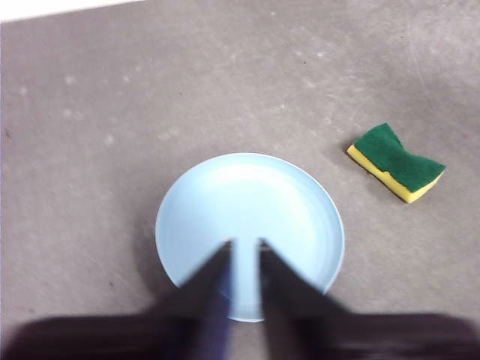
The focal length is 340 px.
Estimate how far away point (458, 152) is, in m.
0.49
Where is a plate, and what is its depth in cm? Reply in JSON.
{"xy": [250, 225], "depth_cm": 38.8}
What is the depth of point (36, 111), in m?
0.47
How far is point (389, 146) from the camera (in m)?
0.43
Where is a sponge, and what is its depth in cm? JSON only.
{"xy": [396, 162], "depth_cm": 42.5}
